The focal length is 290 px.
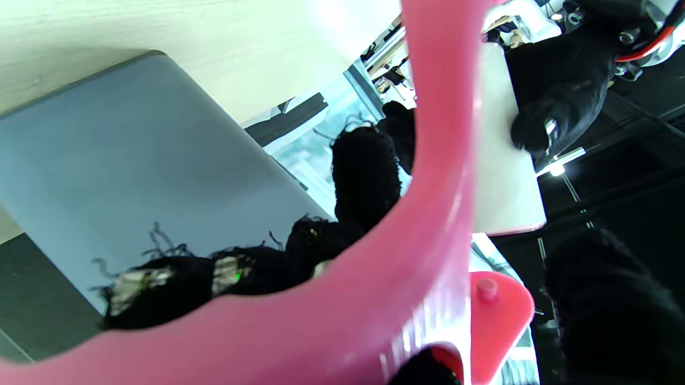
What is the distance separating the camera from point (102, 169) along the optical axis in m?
0.18

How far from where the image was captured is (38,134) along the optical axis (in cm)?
16.6

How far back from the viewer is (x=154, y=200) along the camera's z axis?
0.19 meters

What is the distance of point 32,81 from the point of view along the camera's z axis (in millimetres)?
170

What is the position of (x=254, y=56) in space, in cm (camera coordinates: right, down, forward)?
(-10.1, -17.9, 37.2)

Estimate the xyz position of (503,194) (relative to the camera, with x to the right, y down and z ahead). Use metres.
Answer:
(0.093, -0.001, 0.160)

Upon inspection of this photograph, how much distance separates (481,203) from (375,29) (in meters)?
0.71

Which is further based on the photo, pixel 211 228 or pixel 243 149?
pixel 243 149

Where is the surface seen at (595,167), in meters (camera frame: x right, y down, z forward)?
(2.746, -0.309, 3.035)

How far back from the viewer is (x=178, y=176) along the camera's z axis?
0.20 metres

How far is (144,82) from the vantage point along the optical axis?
0.671 feet

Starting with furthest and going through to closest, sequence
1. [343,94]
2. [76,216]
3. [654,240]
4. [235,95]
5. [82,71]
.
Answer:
[654,240] > [343,94] > [235,95] > [82,71] > [76,216]

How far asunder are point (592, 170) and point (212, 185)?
13.074ft

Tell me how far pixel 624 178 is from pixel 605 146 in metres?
0.46

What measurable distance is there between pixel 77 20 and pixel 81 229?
11.7cm

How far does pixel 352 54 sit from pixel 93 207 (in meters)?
0.77

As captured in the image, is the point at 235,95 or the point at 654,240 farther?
the point at 654,240

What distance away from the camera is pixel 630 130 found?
301.1 cm

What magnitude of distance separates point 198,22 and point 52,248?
0.637ft

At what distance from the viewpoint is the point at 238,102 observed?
18.88 inches

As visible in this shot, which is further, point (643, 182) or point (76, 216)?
point (643, 182)

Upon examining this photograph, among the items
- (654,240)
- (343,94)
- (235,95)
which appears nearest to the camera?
(235,95)

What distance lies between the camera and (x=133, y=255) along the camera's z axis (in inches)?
6.95
